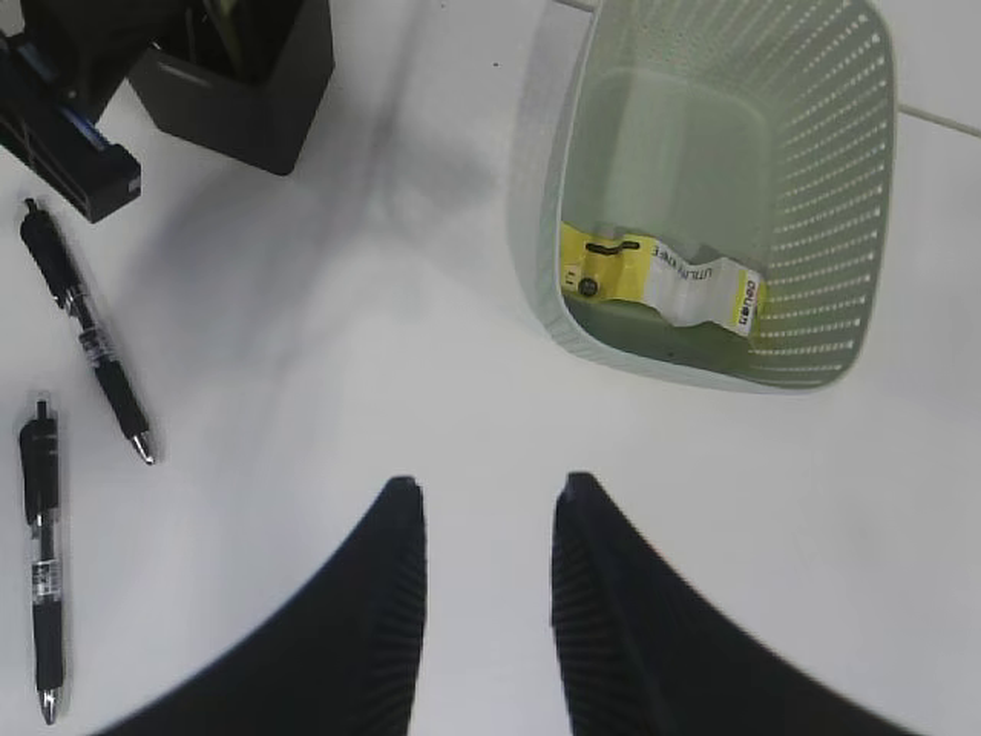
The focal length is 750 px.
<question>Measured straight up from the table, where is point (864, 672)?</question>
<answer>0.0 centimeters</answer>
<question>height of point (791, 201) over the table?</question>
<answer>1.5 centimeters</answer>
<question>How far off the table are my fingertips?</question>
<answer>27.7 centimeters</answer>
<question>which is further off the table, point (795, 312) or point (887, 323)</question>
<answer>point (795, 312)</answer>
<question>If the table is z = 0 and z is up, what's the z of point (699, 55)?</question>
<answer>1.9 centimeters</answer>
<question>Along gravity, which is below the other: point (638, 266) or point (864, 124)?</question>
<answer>point (638, 266)</answer>
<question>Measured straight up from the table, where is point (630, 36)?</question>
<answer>2.3 centimeters</answer>
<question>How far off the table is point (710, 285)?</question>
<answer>2.1 centimeters</answer>
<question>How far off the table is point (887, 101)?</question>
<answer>8.7 centimeters</answer>
